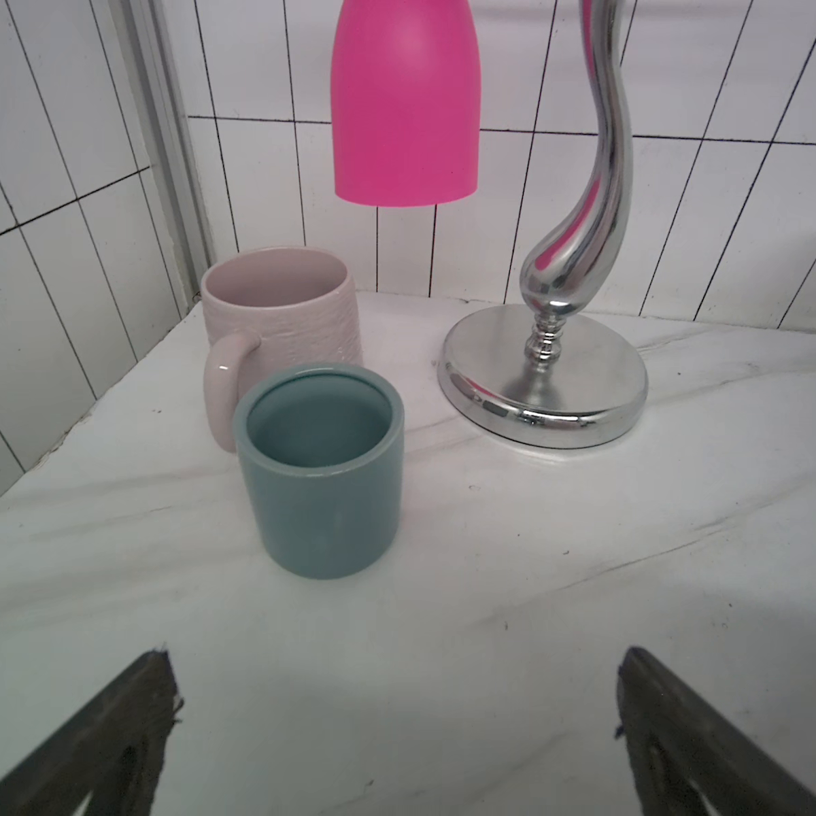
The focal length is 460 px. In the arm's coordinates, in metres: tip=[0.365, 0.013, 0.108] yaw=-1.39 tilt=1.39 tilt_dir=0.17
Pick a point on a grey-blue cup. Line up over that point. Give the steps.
Grey-blue cup: pixel (321, 420)
Where the gripper would land: (372, 807)
Error right in the image ≈ -0.025 m
Error up in the image ≈ 0.123 m
Image right, in the arm's axes = (cos(yaw), sin(yaw)) = (cos(-1.39), sin(-1.39)) = (0.180, -0.984)
Image up, in the arm's axes = (-sin(yaw), cos(yaw)) = (0.984, 0.180)
Move = error right × image right + error up × image up = -0.025 × (0.180, -0.984) + 0.123 × (0.984, 0.180) = (0.117, 0.047) m
Target = tip + move = (0.365, 0.013) + (0.117, 0.047) = (0.482, 0.060) m
Distance to move = √(0.117² + 0.047²) = 0.126 m
Lined up already (within 0.02 m)? 0.126 ≥ 0.02, so no
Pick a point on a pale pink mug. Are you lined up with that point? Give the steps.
Pale pink mug: pixel (266, 324)
Where the gripper would land: (372, 807)
Error right in the image ≈ -0.056 m
Error up in the image ≈ 0.166 m
Image right, in the arm's axes = (cos(yaw), sin(yaw)) = (cos(-1.39), sin(-1.39)) = (0.180, -0.984)
Image up, in the arm's axes = (-sin(yaw), cos(yaw)) = (0.984, 0.180)
Move = error right × image right + error up × image up = -0.056 × (0.180, -0.984) + 0.166 × (0.984, 0.180) = (0.153, 0.085) m
Target = tip + move = (0.365, 0.013) + (0.153, 0.085) = (0.518, 0.098) m
Distance to move = √(0.153² + 0.085²) = 0.175 m
Lined up (within 0.02 m)? 0.175 ≥ 0.02, so no
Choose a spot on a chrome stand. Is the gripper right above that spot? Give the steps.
Chrome stand: pixel (547, 398)
Where the gripper would land: (372, 807)
Error right in the image ≈ 0.107 m
Error up in the image ≈ 0.184 m
Image right, in the arm's axes = (cos(yaw), sin(yaw)) = (cos(-1.39), sin(-1.39)) = (0.180, -0.984)
Image up, in the arm's axes = (-sin(yaw), cos(yaw)) = (0.984, 0.180)
Move = error right × image right + error up × image up = 0.107 × (0.180, -0.984) + 0.184 × (0.984, 0.180) = (0.200, -0.072) m
Target = tip + move = (0.365, 0.013) + (0.200, -0.072) = (0.565, -0.059) m
Distance to move = √(0.200² + (-0.072)²) = 0.213 m
Lined up (within 0.02 m)? 0.213 ≥ 0.02, so no
